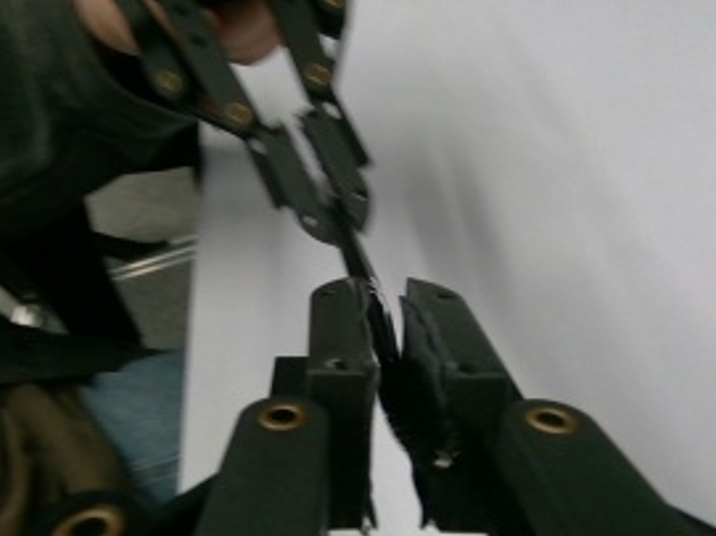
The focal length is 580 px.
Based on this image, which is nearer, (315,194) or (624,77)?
(315,194)

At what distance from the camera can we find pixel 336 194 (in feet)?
0.583

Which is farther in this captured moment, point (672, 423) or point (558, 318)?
point (558, 318)

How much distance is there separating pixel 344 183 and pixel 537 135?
173mm

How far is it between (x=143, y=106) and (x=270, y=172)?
128 millimetres

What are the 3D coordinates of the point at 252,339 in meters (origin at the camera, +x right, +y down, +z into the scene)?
(-0.052, 0.035, 0.275)

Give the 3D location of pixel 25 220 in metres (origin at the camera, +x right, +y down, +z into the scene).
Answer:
(-0.195, -0.028, 0.324)

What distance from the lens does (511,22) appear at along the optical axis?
387 millimetres

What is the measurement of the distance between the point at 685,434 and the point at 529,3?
0.306 metres

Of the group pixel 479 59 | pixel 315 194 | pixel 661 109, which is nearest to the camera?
pixel 315 194

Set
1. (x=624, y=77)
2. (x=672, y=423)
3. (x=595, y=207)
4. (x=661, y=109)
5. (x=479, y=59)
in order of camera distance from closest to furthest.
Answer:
(x=672, y=423) → (x=595, y=207) → (x=661, y=109) → (x=624, y=77) → (x=479, y=59)

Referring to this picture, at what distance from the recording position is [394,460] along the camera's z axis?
0.709ft

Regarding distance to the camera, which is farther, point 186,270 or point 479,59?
point 186,270

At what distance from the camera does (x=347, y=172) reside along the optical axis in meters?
0.175

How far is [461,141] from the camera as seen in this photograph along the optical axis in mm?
325

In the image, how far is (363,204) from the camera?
17.4 centimetres

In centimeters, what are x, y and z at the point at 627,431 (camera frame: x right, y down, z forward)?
(9.2, 5.6, 20.0)

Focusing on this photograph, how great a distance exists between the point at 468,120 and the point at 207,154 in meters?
0.178

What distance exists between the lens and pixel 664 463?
0.191 m

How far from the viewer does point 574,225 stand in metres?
0.265

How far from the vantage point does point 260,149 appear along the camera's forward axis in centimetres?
17.9

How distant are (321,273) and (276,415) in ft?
0.728

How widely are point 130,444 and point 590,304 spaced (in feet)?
0.948
